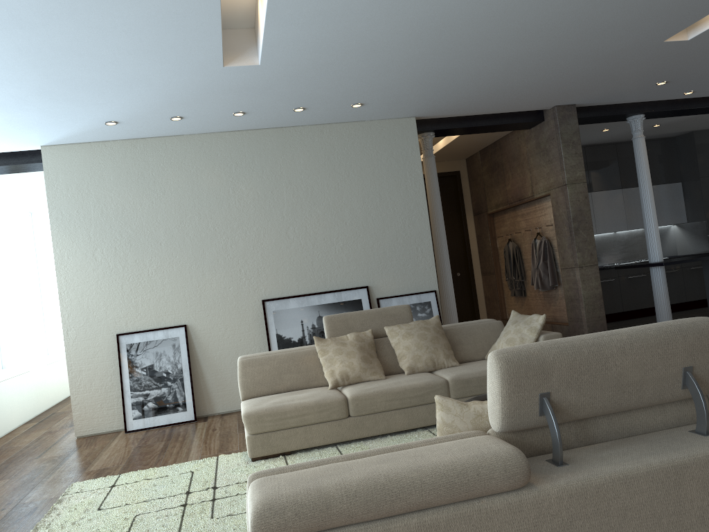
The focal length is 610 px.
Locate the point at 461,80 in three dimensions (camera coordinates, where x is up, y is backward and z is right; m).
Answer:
(1.79, -5.94, 1.04)

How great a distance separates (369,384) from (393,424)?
0.37m

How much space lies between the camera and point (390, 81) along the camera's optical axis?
5681 millimetres

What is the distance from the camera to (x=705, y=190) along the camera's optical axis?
1041 centimetres

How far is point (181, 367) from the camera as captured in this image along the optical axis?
635 centimetres

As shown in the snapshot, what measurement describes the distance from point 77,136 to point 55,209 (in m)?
0.79

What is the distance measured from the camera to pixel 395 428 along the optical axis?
4.60 m

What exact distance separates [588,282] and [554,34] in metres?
3.38

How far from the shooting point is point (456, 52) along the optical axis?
514 cm

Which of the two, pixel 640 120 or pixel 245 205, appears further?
pixel 640 120

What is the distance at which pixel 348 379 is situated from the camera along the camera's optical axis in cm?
488

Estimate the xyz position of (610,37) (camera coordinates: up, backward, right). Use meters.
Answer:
(1.96, -5.28, 2.20)

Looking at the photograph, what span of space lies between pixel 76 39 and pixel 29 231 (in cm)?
560

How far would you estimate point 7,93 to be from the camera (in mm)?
4759

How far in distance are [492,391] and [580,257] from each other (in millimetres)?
5998

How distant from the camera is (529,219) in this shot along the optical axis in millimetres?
8633

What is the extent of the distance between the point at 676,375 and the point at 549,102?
5.91 m

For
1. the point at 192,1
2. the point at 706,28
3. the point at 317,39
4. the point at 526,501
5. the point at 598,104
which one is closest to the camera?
the point at 526,501

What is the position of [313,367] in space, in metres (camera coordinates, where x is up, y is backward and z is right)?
(-0.84, -5.07, -0.34)

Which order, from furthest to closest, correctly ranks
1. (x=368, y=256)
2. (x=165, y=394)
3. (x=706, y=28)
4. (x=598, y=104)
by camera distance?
(x=598, y=104) → (x=368, y=256) → (x=165, y=394) → (x=706, y=28)

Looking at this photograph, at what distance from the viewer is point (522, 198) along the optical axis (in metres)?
8.54

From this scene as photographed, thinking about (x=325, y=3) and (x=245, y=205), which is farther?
(x=245, y=205)
